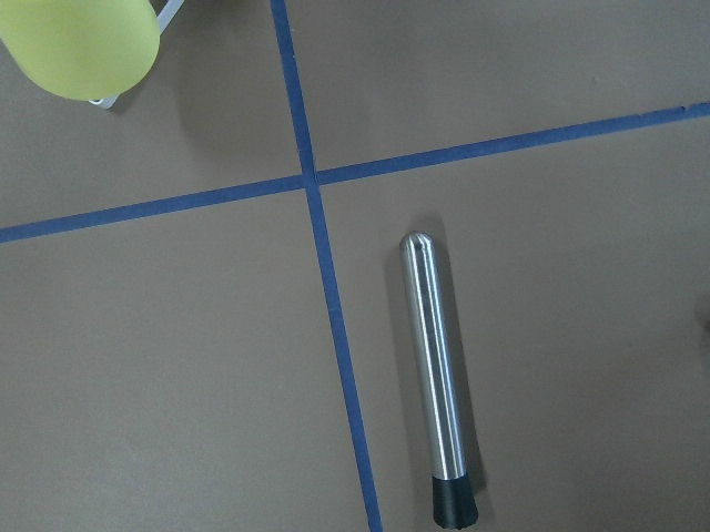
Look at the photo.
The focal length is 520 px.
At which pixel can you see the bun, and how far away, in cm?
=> Not visible
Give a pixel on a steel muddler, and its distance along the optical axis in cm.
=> 438,388, 36.0 centimetres
